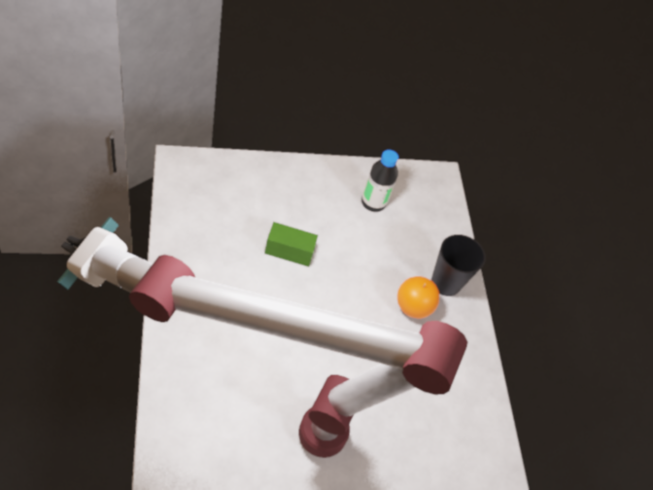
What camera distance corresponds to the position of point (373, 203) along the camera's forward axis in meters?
1.510

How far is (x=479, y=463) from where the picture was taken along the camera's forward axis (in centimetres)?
127.0

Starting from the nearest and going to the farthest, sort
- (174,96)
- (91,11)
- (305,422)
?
(305,422) < (91,11) < (174,96)

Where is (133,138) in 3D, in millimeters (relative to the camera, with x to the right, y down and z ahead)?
(-616, -340, 2443)

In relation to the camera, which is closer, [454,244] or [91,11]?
[454,244]

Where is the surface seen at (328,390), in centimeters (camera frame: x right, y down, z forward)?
(0.4, 21.5, 113.5)

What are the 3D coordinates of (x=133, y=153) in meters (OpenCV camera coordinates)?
(-0.630, -0.300, 2.498)

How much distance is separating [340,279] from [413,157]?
1.597 metres

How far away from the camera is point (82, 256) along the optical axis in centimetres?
107.9

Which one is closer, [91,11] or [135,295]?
[135,295]

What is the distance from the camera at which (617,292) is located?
274.1 centimetres

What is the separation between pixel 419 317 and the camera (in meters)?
1.379

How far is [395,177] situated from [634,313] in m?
1.607

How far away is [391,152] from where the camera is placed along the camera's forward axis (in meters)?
1.440

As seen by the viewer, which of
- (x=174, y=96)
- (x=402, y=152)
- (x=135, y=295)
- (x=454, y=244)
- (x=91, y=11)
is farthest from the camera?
(x=402, y=152)

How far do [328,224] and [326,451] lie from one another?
0.468m

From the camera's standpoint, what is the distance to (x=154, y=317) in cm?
100.8

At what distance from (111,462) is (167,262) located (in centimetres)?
130.0

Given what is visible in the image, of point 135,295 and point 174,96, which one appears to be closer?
point 135,295

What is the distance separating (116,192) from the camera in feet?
7.230

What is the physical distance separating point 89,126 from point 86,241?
0.970 m

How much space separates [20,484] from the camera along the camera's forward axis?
2.028m

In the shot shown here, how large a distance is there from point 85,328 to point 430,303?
132.6 centimetres
